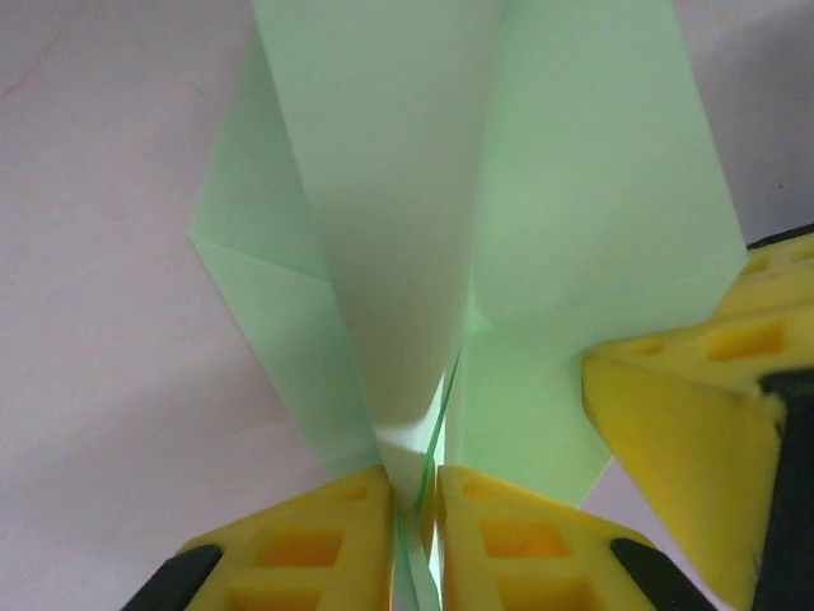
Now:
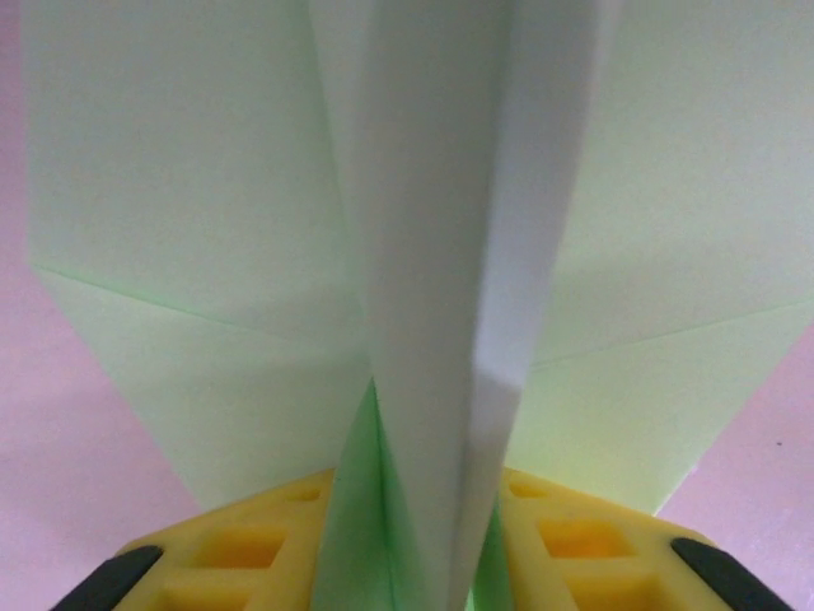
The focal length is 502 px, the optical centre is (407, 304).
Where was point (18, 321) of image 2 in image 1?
[172, 203]
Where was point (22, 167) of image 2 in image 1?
[159, 54]
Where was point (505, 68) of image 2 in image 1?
out of view
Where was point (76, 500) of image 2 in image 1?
[244, 365]
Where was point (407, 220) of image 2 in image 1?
[488, 42]
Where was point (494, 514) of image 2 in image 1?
on the gripper
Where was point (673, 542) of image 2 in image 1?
on the gripper
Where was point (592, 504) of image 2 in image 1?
on the gripper
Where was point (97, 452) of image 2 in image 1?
[256, 314]
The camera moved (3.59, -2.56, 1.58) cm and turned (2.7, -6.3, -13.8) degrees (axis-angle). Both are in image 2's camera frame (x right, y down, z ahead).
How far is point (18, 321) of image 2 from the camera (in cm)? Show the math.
Match in image 1: (172, 203)
Lens distortion: small
Without the rotation = (172, 203) rotated by (-2.7, 6.3, 13.8) degrees = (264, 187)
Shift in x = 264 - 18 = 246 px
Pixels from centre = 264 - 407 = -143 px
Depth = (focal length · move right - pixels from centre · move ahead) / shift = (502 · 3.59 - (-143) · 1.58) / 246 = (1802.18 - (-225.94)) / 246 = 2028.12 / 246 = 8.2 cm
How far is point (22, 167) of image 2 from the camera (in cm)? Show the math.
Match in image 1: (159, 54)
Lens distortion: small
Without the rotation = (159, 54) rotated by (-2.7, 6.3, 13.8) degrees = (287, 50)
Shift in x = 287 - 22 = 265 px
Pixels from centre = 287 - 407 = -120 px
Depth = (focal length · move right - pixels from centre · move ahead) / shift = (502 · 3.59 - (-120) · 1.58) / 265 = (1802.18 - (-189.6)) / 265 = 1991.78 / 265 = 7.5 cm
